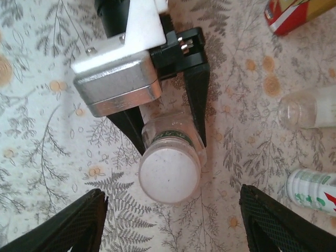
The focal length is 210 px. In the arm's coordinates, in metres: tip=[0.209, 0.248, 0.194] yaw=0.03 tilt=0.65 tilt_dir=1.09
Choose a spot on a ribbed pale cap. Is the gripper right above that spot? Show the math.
Ribbed pale cap: at (168, 176)
Going straight down, the gripper lands at: (155, 184)
Gap right in the image ≈ 0.007 m
Gap up in the image ≈ 0.005 m
Image right, in the arm's axes = (cos(yaw), sin(yaw)) = (cos(0.03), sin(0.03)) = (1.000, 0.030)
Image up, in the arm's axes = (-sin(yaw), cos(yaw)) = (-0.030, 1.000)
Move = gap right × image right + gap up × image up = 0.007 × (1.000, 0.030) + 0.005 × (-0.030, 1.000) = (0.007, 0.005) m
Goal = tip + move = (0.209, 0.248) + (0.007, 0.005) = (0.216, 0.253) m
Length of the move = √(0.007² + 0.005²) = 0.009 m
Lined up (within 0.02 m)? 0.009 < 0.02, so yes
